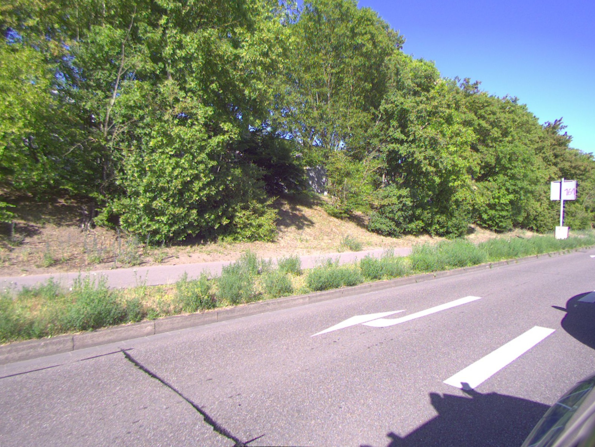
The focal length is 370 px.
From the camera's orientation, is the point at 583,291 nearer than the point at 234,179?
Yes

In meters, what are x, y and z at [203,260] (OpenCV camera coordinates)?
(-2.63, 0.99, 10.11)

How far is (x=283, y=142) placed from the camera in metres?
15.7

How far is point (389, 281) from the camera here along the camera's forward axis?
29.3 feet

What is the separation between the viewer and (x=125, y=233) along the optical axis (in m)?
10.0

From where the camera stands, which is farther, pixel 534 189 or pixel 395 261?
pixel 534 189

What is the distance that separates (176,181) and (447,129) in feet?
44.8

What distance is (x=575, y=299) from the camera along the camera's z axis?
780 centimetres

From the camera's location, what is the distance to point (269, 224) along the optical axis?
13023 millimetres

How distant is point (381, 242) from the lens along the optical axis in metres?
16.8

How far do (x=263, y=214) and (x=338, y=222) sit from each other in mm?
5607

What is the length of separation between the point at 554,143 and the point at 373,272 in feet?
137

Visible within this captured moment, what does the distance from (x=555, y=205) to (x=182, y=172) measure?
124 feet

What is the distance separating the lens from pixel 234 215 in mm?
12259

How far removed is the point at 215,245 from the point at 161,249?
186 centimetres

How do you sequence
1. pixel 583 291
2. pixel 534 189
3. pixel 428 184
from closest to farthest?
pixel 583 291, pixel 428 184, pixel 534 189

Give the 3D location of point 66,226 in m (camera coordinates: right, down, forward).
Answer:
(-6.30, 0.07, 9.63)

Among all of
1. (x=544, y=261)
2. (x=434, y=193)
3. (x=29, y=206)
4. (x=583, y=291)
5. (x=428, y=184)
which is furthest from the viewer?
(x=434, y=193)

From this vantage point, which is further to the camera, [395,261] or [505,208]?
[505,208]

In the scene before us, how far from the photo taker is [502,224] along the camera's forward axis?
2989cm

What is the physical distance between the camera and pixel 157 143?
10.0 metres

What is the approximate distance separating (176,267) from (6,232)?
4.27 metres

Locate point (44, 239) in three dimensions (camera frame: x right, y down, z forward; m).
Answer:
(-6.31, 0.38, 8.77)
